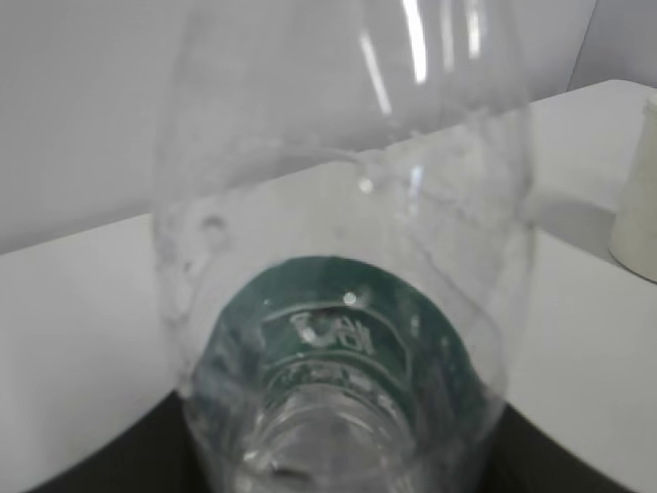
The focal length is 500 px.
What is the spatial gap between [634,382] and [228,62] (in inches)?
10.40

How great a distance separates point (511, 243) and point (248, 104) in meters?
0.182

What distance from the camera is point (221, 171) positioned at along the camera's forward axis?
32.3 centimetres

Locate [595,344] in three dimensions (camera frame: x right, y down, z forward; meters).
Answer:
(0.118, 0.051, 0.226)

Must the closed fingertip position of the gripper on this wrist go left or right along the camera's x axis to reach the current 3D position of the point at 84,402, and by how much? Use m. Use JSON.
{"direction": "left", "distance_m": 0.085}

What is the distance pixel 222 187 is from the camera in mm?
320

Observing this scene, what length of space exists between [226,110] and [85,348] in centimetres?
17.2

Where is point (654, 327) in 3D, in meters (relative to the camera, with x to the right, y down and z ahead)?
(0.154, 0.046, 0.241)

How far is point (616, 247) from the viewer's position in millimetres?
293

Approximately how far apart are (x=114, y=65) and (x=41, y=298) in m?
0.120

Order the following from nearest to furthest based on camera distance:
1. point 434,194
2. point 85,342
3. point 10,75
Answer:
1. point 85,342
2. point 10,75
3. point 434,194

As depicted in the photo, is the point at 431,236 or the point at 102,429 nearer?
the point at 102,429

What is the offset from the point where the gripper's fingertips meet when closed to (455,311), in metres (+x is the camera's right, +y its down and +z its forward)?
(0.057, 0.007, 0.116)

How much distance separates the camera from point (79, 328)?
0.662 ft

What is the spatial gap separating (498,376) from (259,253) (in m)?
0.132

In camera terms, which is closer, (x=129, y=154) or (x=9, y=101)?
(x=9, y=101)

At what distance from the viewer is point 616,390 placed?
0.204 metres

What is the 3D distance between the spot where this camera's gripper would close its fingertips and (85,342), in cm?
12.2

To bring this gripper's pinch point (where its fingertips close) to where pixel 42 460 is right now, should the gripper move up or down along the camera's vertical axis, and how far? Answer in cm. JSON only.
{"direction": "down", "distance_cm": 3.8}

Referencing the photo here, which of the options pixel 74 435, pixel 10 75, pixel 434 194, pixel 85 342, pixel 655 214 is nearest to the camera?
pixel 74 435

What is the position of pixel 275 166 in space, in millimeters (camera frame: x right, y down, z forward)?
(-37, -43, 348)

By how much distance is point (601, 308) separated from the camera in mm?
249

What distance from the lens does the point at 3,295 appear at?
212 millimetres

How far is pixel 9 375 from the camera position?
178 mm

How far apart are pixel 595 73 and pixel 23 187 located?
70.7 cm

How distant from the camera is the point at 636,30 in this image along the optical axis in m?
0.652

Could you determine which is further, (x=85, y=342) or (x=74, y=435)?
(x=85, y=342)
